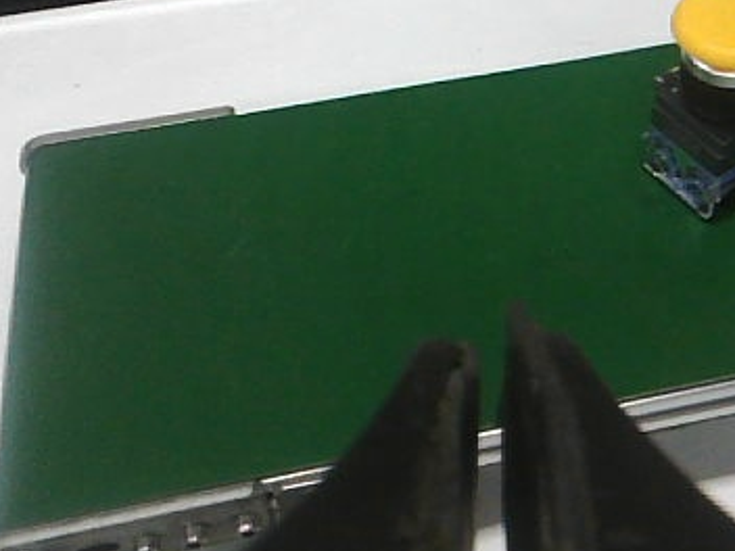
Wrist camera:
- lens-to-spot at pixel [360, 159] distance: 14.9 inches
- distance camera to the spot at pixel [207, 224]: 14.5 inches
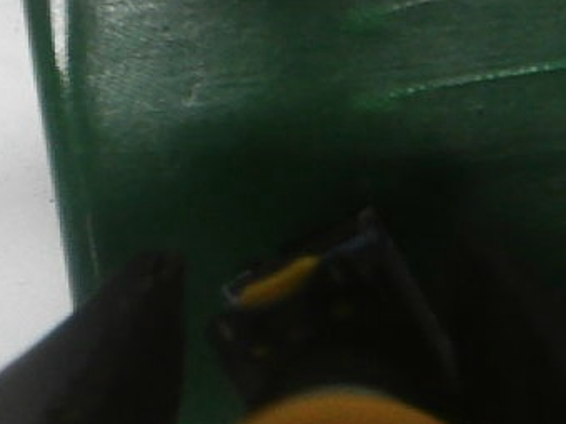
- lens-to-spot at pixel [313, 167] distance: 6.0 inches
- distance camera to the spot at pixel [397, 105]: 5.8 inches
